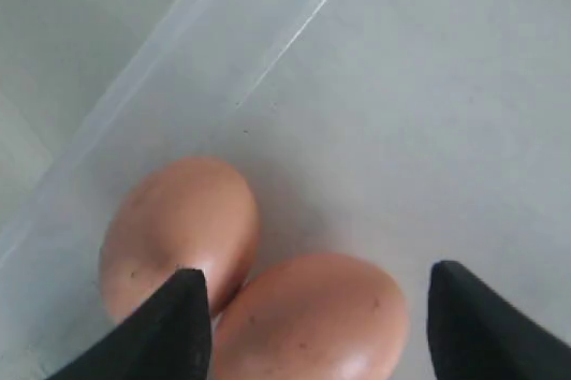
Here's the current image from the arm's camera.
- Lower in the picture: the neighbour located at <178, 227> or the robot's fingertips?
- The robot's fingertips.
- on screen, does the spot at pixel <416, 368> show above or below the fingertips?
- Below.
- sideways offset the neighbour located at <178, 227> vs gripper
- 0.036 metres left.
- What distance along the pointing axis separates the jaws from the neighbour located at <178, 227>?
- 0.022 metres.
